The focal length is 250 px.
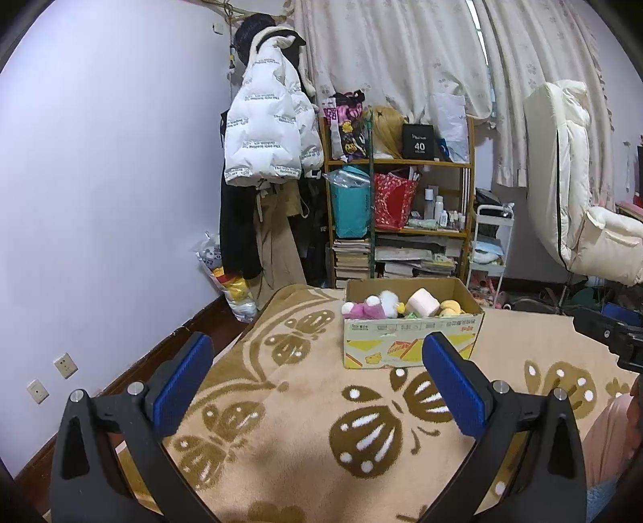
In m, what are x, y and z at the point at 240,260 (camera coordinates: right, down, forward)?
(-0.362, -0.012, 1.128)

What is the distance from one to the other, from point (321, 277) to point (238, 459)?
1.19 meters

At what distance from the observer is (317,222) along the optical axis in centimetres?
132.7

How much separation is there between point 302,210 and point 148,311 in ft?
3.02

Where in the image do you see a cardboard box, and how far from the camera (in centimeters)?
(410, 340), 37.7 centimeters

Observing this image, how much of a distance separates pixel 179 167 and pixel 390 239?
1.12 meters

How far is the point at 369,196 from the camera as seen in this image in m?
1.07

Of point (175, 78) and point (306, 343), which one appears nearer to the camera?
point (306, 343)

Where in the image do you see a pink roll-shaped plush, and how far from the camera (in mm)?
(422, 303), 428 mm

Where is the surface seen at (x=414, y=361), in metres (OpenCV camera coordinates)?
(0.172, 0.178, 0.396)

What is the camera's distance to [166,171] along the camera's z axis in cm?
96.0

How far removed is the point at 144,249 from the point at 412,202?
1308 millimetres

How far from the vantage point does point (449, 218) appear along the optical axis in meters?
1.11

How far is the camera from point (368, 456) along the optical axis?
10.43 inches

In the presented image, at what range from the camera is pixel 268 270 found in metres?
1.26

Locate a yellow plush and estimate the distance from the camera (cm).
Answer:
(452,306), 42.6 cm

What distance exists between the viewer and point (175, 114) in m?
0.92

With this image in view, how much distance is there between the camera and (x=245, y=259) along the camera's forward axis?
3.728ft

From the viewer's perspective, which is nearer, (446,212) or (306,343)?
(306,343)

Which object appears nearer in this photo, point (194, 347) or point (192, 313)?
point (194, 347)

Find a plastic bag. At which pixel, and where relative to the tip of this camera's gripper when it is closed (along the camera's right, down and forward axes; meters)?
(229, 278), offset (-0.440, 0.043, 1.051)

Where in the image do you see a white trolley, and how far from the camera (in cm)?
(490,241), 105.0 cm

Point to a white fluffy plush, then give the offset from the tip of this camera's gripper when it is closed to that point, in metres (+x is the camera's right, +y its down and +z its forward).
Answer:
[388, 300], offset (0.140, 0.040, 0.344)
